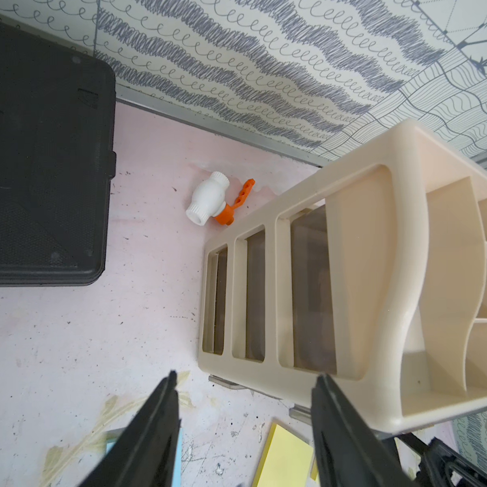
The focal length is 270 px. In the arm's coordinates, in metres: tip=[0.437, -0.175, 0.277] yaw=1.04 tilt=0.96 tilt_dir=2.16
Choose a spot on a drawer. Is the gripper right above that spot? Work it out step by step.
Drawer: at (367, 261)
Where the gripper would land: (121, 362)
Error right in the image ≈ 0.090 m
Error up in the image ≈ 0.058 m
Image right, in the arm's axes = (cos(yaw), sin(yaw)) = (cos(1.04), sin(1.04)) = (0.506, 0.862)
Image up, in the arm's axes = (-sin(yaw), cos(yaw)) = (-0.862, 0.506)
Move = error right * image right + error up * image up = 0.090 * (0.506, 0.862) + 0.058 * (-0.862, 0.506) = (-0.004, 0.107) m
Target = tip + move = (0.437, -0.175) + (-0.004, 0.107) = (0.433, -0.068) m
Distance to move = sqrt((-0.004)^2 + 0.107^2) = 0.107 m
Lined up (within 0.02 m)? 0.107 >= 0.02, so no
